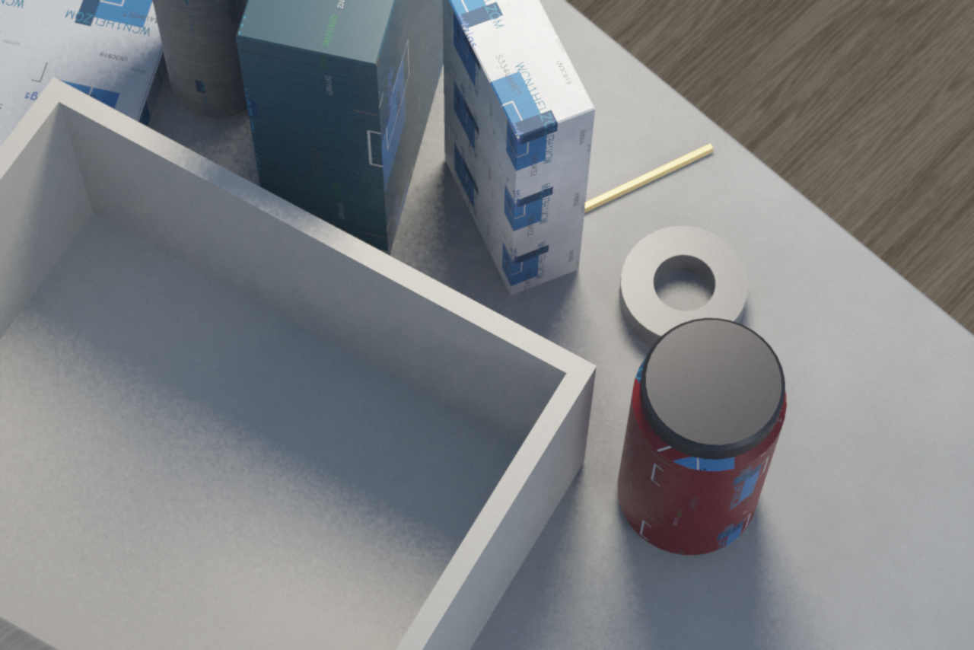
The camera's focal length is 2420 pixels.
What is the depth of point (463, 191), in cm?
126.8
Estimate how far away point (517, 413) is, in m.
1.181
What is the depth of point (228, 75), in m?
1.254
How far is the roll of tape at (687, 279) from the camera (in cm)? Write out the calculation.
True size ≈ 6.7 cm
Edge pixels: (618, 298), (742, 264)
Apparent size = √((742 - 618)² + (298 - 264)²) = 129 px
Distance = focal length · true size / apparent size = 2420 · 6.7 / 129 = 125.7 cm
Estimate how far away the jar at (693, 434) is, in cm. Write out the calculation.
True size ≈ 6.8 cm
Edge pixels: (627, 424), (774, 448)
Apparent size = √((774 - 627)² + (448 - 424)²) = 149 px
Distance = focal length · true size / apparent size = 2420 · 6.8 / 149 = 110.4 cm
